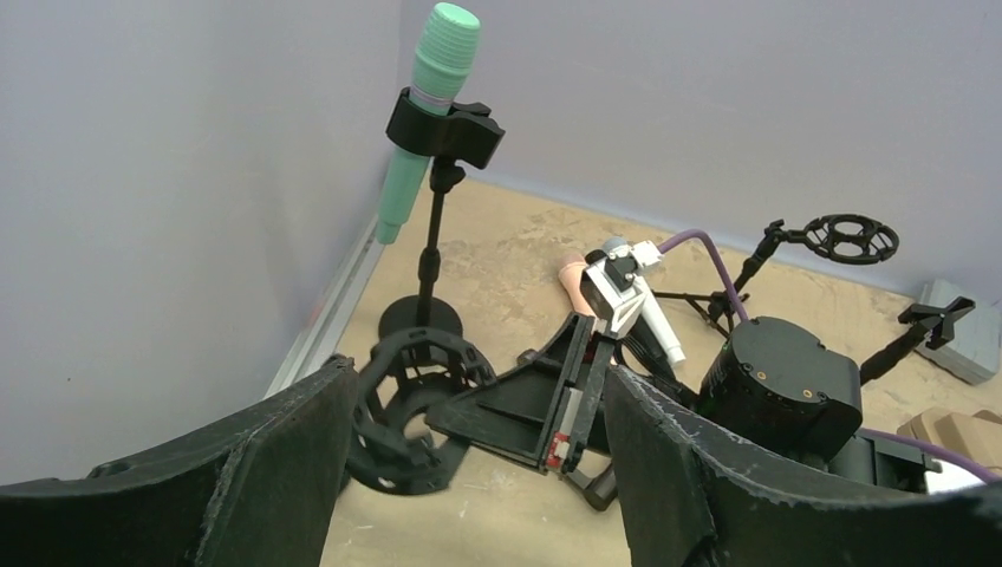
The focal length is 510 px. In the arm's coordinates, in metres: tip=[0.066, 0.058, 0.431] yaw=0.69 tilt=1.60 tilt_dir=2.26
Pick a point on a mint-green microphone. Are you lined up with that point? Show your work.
Mint-green microphone: at (450, 38)
Where the gripper would land if it went straight down: below the picture
Gap right in the picture ≈ -0.028 m
Gap up in the picture ≈ 0.306 m
Picture right, in the arm's axes = (cos(yaw), sin(yaw)) = (cos(0.69), sin(0.69)) = (0.771, 0.637)
Picture up, in the arm's axes = (-sin(yaw), cos(yaw)) = (-0.637, 0.771)
Move = gap right × picture right + gap up × picture up = -0.028 × (0.771, 0.637) + 0.306 × (-0.637, 0.771) = (-0.217, 0.218) m
Target = tip + move = (0.066, 0.058) + (-0.217, 0.218) = (-0.151, 0.276) m
Length of the move = √((-0.217)² + 0.218²) = 0.308 m
Lined up (within 0.02 m)? 0.308 ≥ 0.02, so no
